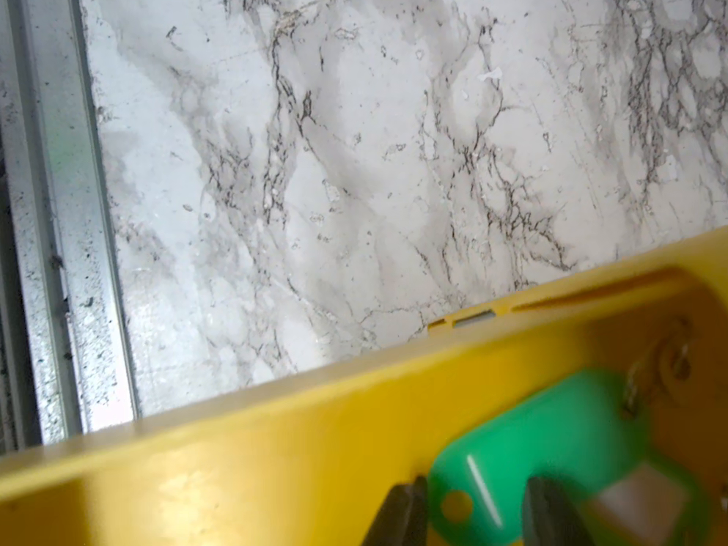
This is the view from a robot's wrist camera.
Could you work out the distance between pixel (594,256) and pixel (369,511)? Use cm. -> 21.4 cm
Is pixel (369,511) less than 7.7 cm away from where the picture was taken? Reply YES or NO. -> NO
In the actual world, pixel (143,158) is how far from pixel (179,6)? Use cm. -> 8.0 cm
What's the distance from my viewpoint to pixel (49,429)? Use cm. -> 27.0 cm
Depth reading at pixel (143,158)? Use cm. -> 26.8 cm
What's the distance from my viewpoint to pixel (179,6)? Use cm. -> 27.7 cm
